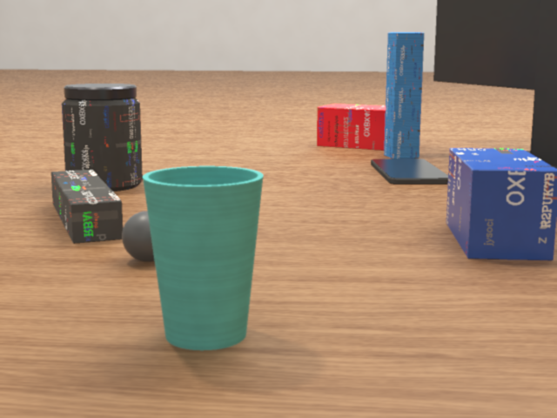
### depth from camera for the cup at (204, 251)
About 42.8 cm.

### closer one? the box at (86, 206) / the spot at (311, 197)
The box at (86, 206) sits closer.

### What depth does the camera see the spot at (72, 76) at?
It's 365.1 cm away.

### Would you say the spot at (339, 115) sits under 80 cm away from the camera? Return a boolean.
False

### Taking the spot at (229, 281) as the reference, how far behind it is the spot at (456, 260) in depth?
Depth difference is 19.0 cm.

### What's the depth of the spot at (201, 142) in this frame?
I'd estimate 134.0 cm.

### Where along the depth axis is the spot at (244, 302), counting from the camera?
The spot at (244, 302) sits about 45.3 cm away.

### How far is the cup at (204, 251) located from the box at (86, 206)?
roughly 27.6 cm

